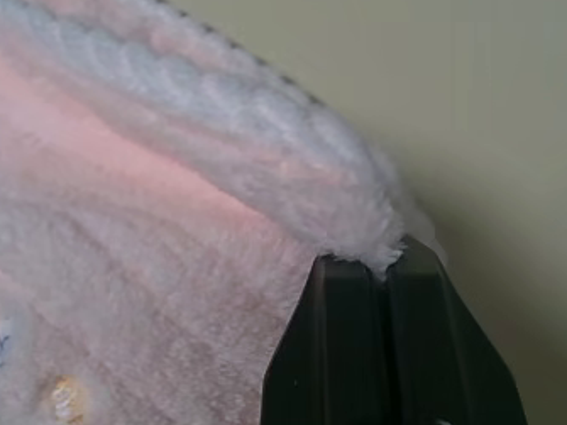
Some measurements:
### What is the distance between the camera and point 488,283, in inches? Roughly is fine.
7 inches

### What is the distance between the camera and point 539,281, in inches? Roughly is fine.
7 inches

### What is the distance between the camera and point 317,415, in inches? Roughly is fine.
3 inches

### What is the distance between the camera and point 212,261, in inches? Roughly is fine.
6 inches

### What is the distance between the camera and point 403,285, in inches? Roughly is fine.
4 inches

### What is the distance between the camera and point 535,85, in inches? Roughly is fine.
7 inches

